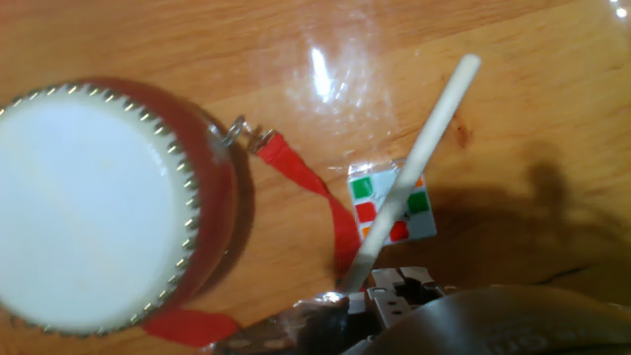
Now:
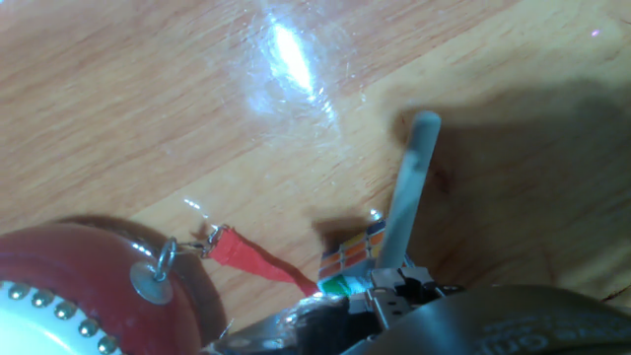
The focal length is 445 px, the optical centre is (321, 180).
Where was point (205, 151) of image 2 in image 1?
[278, 65]
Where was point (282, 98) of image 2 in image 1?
[352, 37]
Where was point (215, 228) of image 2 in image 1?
[268, 130]
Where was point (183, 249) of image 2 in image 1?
[239, 141]
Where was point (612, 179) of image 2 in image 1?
[599, 168]
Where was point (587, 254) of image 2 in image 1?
[566, 226]
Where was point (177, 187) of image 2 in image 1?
[247, 90]
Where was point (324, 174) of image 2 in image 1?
[369, 107]
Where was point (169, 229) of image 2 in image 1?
[230, 122]
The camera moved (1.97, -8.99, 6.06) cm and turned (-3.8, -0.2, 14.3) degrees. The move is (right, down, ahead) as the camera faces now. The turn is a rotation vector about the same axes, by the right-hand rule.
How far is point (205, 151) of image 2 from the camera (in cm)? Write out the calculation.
Same point in image 1: (278, 65)
Lens distortion: small
Corrected for the turn = (278, 65) rotated by (3.8, 0.2, -14.3) degrees = (247, 48)
Parallax in y = 48 - 151 = -103 px
Pixels from centre = 48 - 180 = -132 px
Depth = (focal length * move down - pixels from centre * move ahead) / parallax = (445 * (-8.99) - (-132) * 6.06) / (-103) = (-4000.55 - (-799.92)) / (-103) = -3200.63 / (-103) = 31.1 cm
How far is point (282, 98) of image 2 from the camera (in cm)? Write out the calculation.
Same point in image 1: (352, 37)
Lens distortion: small
Corrected for the turn = (352, 37) rotated by (3.8, 0.2, -14.3) degrees = (313, 0)
Parallax in y = 0 - 98 = -98 px
Pixels from centre = 0 - 180 = -180 px
Depth = (focal length * move down - pixels from centre * move ahead) / parallax = (445 * (-8.99) - (-180) * 6.06) / (-98) = (-4000.55 - (-1090.8)) / (-98) = -2909.75 / (-98) = 29.7 cm
